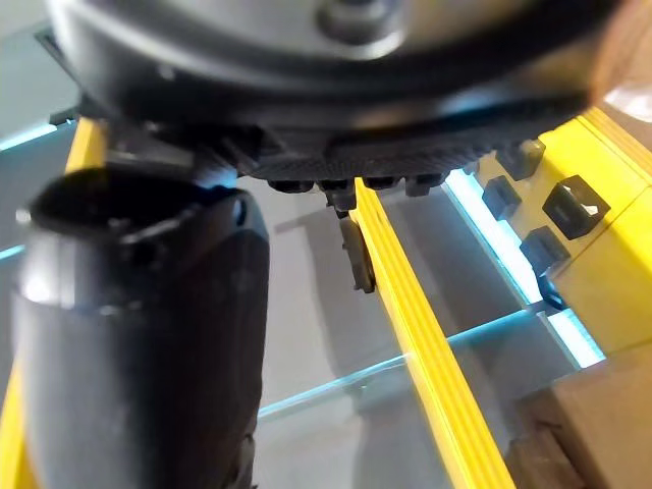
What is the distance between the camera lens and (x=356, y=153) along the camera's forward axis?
63 millimetres

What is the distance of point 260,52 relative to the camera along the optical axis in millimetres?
44

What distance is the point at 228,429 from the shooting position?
0.06 metres

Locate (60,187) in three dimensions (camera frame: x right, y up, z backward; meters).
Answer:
(-0.042, 0.010, -0.046)

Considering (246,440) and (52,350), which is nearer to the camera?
(52,350)

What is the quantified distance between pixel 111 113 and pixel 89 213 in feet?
0.07

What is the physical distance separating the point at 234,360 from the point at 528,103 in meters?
0.07

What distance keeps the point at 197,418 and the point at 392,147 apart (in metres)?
0.06

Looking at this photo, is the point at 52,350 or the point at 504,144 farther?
the point at 504,144

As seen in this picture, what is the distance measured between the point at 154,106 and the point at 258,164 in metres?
0.02

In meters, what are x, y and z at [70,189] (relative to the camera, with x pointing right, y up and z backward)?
(-0.040, 0.010, -0.046)

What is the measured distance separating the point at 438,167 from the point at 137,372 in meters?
0.07

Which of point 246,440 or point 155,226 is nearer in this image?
point 155,226

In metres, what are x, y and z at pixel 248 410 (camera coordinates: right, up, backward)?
(-0.019, -0.033, -0.066)

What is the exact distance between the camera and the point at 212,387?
53 millimetres

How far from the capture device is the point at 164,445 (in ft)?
0.15

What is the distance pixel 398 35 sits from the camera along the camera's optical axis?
4.4 cm

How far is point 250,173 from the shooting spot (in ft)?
0.22

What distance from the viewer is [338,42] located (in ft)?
0.14

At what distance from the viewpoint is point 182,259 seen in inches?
1.83
